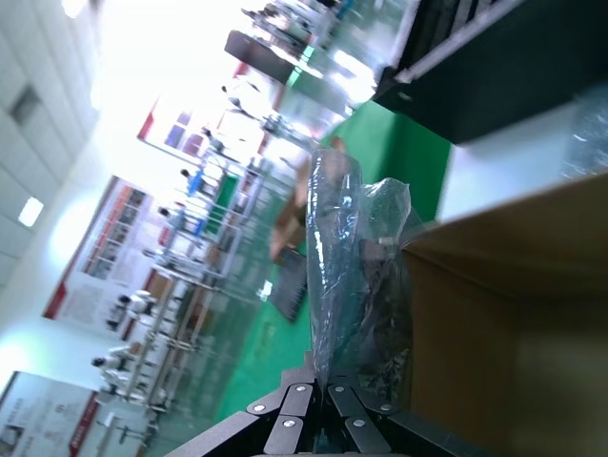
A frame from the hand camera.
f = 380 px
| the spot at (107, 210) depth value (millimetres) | 6734 |
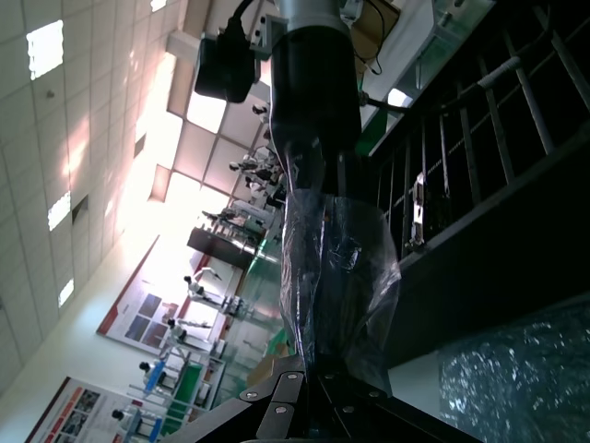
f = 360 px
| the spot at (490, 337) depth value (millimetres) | 397 |
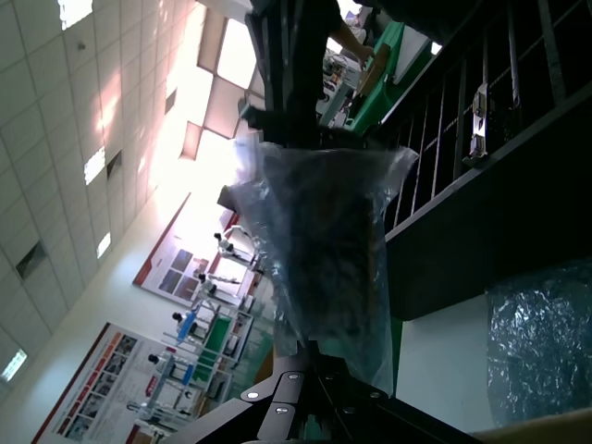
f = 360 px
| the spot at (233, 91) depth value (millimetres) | 8066 |
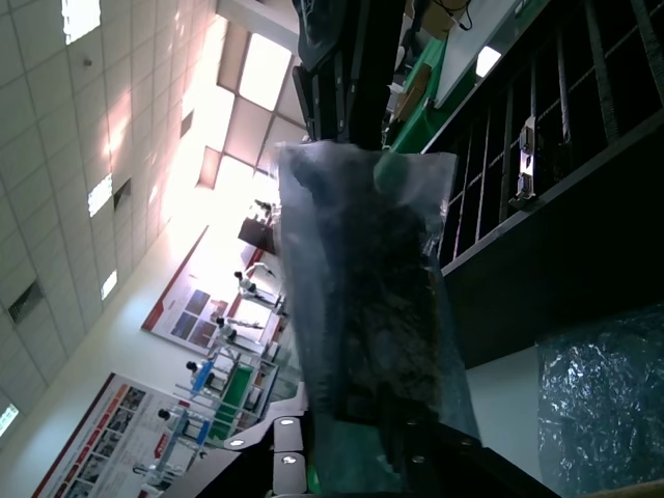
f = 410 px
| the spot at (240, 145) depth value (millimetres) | 8613 |
